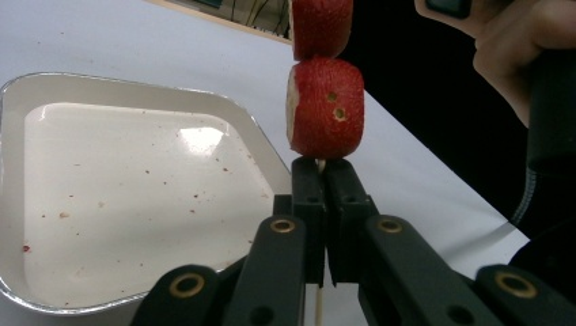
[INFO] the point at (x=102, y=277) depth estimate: 123 millimetres
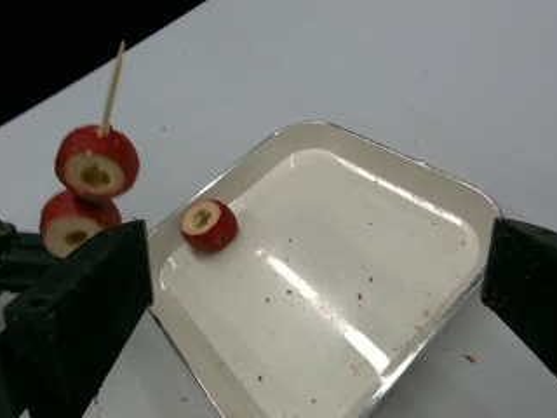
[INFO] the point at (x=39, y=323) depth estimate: 58 millimetres
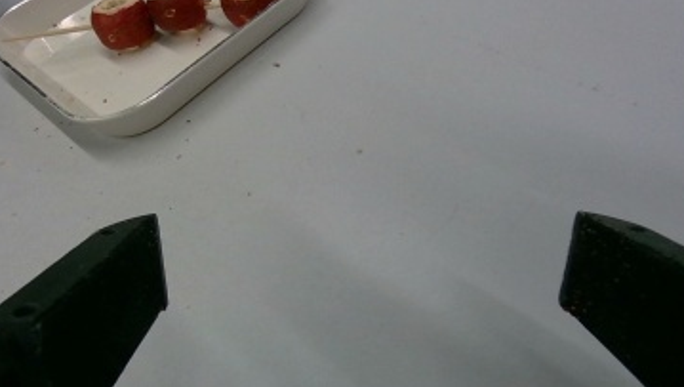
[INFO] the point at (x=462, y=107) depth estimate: 172 millimetres
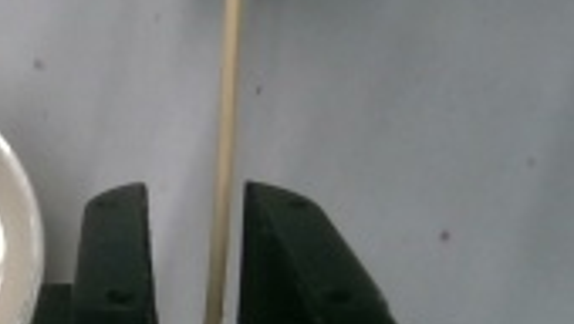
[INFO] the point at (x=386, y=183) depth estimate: 156 millimetres
